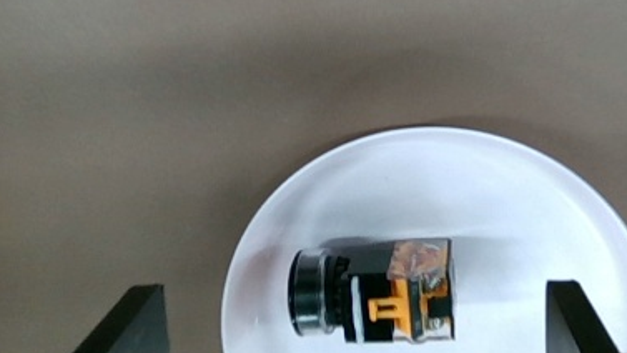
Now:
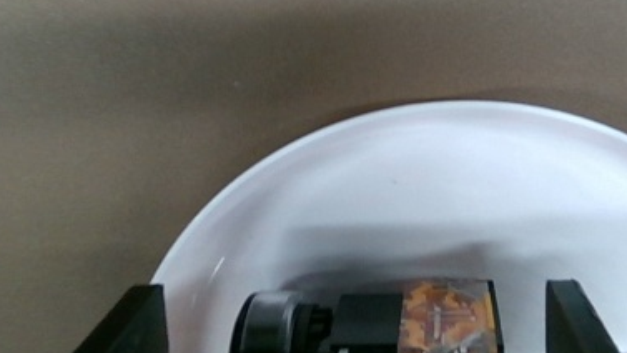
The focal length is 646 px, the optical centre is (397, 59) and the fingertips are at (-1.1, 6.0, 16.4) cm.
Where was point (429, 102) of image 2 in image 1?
[407, 127]
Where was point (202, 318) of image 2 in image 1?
[269, 269]
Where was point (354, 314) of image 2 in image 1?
[362, 259]
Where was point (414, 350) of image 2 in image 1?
[397, 276]
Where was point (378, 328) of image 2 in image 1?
[376, 265]
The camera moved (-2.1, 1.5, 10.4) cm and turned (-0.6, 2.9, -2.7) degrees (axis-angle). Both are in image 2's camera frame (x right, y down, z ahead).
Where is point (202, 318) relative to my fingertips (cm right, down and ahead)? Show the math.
In image 1: (269, 269)
Lens distortion: small
With the camera's turn undone = (269, 269) rotated by (0.6, -2.9, 2.7) degrees = (225, 257)
Disparity in y = 257 - 318 = -61 px
Pixels from centre = 257 - 59 = 198 px
Depth = (focal length * move down - pixels from centre * move ahead) / disparity = (646 * 1.5 - 198 * 10.4) / (-61) = (969 - 2059.2) / (-61) = -1090.2 / (-61) = 17.9 cm
Right of the camera = (x - centre x) * depth / focal length = (202 - 397) * 17.9 / 646 = -5.4 cm
Down from the camera = (y - centre y) * depth / focal length = (318 - 59) * 17.9 / 646 = 7.2 cm
Offset = (right, down, depth) - fingertips = (-5.4, 7.2, 17.9) - (-1.1, 6.0, 16.4) = (-4.3, 1.2, 1.5) cm
Would closing now pinch that exact spot? maybe
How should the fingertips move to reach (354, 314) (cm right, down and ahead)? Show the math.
In image 1: (362, 259)
Lens distortion: small
With the camera's turn undone = (362, 259) rotated by (0.6, -2.9, 2.7) degrees = (320, 250)
Disparity in y = 250 - 314 = -64 px
Pixels from centre = 250 - 59 = 191 px
Depth = (focal length * move down - pixels from centre * move ahead) / disparity = (646 * 1.5 - 191 * 10.4) / (-64) = (969 - 1986.4) / (-64) = -1017.4 / (-64) = 15.9 cm
Right of the camera = (x - centre x) * depth / focal length = (354 - 397) * 15.9 / 646 = -1.1 cm
Down from the camera = (y - centre y) * depth / focal length = (314 - 59) * 15.9 / 646 = 6.3 cm
Offset = (right, down, depth) - fingertips = (-1.1, 6.3, 15.9) - (-1.1, 6.0, 16.4) = (0.0, 0.3, -0.5) cm
Would closing now pinch that exact spot? yes
